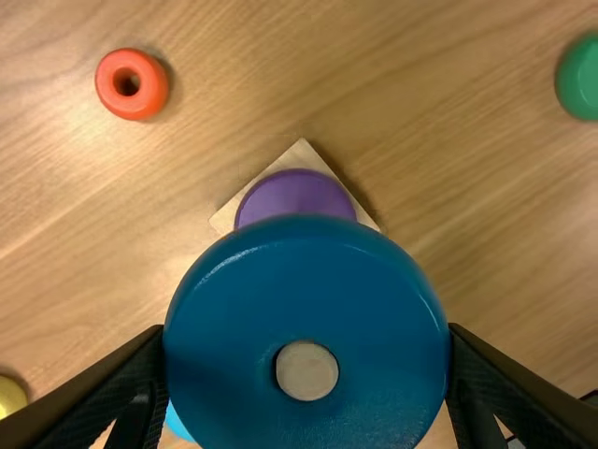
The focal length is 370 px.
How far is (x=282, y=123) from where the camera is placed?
0.823 ft

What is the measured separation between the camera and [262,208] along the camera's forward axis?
219 millimetres

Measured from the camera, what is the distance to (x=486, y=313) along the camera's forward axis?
281mm

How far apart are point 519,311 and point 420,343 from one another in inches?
9.84

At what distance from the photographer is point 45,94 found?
0.792 feet

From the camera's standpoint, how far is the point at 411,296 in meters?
0.080

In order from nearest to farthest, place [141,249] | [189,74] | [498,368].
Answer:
[498,368] < [189,74] < [141,249]

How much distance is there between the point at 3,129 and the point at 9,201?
4.9cm

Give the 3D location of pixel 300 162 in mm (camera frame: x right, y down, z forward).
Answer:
(-1, -40, 241)

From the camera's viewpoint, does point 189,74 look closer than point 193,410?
No

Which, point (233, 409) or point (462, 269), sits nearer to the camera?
point (233, 409)

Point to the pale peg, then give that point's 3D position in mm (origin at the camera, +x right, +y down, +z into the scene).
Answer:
(306, 370), at (1, 33, 82)

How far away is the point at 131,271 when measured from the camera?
0.266m

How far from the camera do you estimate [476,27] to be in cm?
24.4

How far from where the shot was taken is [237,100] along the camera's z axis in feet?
0.810

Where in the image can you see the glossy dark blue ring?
[224,318]

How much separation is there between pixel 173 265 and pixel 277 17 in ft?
0.608

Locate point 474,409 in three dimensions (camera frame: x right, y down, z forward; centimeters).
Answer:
(3.6, 3.9, 7.6)
